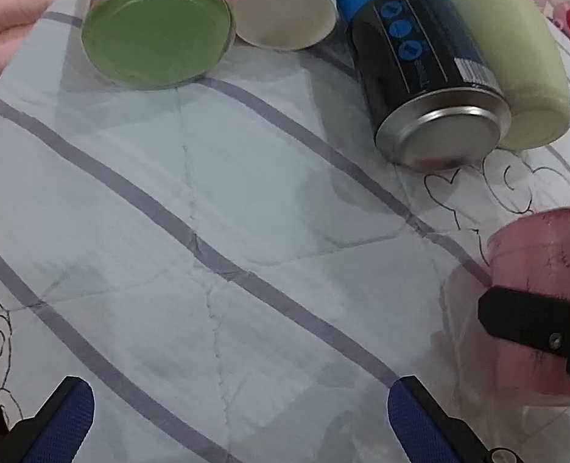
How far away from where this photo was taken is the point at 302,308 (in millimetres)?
140

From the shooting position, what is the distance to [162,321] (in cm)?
12.9

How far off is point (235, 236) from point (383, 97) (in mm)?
84

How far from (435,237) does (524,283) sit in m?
0.051

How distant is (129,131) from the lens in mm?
157

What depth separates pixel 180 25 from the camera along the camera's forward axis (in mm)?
136

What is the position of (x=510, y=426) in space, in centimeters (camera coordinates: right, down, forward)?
(11.0, 8.6, 13.6)

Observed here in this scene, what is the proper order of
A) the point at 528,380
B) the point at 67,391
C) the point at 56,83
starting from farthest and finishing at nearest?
the point at 56,83
the point at 528,380
the point at 67,391

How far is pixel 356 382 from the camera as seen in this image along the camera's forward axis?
0.132 meters

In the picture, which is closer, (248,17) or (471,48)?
(471,48)

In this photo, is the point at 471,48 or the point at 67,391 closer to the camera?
the point at 67,391

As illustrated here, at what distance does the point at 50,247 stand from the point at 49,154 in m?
0.048

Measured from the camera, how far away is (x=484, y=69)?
0.430ft

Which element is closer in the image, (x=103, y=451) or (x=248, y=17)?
(x=103, y=451)

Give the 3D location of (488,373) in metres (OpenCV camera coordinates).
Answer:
(0.094, 0.060, 0.143)

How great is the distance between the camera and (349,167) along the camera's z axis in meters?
0.168

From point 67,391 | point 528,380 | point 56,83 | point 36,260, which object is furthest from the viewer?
point 56,83

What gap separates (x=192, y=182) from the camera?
15.2 cm

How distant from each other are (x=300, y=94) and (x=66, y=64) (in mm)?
129

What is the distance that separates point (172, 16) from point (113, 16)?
0.024 meters

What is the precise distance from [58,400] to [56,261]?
0.223 feet

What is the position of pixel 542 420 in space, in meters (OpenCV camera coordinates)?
(0.135, 0.089, 0.140)

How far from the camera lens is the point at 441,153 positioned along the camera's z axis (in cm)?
15.7
